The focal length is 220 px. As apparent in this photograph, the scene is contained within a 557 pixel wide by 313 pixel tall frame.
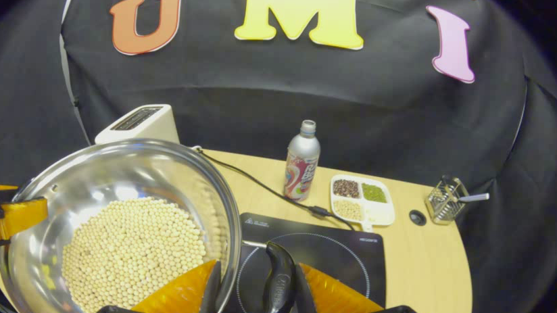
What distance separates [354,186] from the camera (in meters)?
0.527

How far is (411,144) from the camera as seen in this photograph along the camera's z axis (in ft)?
2.050

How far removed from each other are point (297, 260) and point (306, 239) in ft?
0.162

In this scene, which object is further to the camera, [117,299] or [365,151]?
[365,151]

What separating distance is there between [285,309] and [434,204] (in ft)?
1.810

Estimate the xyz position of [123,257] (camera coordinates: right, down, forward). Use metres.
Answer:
(-0.153, 0.110, 0.152)

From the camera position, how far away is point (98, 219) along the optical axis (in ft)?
0.604

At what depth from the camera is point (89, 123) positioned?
561 millimetres

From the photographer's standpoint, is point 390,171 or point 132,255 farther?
point 390,171

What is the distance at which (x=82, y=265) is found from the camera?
0.414 feet

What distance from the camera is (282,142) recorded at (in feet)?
2.313

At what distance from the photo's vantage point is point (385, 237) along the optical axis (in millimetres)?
394

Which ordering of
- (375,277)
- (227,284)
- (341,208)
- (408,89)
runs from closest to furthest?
(227,284)
(375,277)
(341,208)
(408,89)

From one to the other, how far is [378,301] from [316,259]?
0.134m

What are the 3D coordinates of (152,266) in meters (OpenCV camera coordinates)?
(-0.115, 0.113, 0.151)

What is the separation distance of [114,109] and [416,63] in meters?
0.972

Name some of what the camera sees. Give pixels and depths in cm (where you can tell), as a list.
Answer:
- power cable (259,183)
- bottle (301,159): 42.0 cm
- wire holder (445,200)
- black induction cooktop (333,251): 31.6 cm
- pot (124,170): 21.3 cm

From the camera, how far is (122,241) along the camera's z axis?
0.549ft
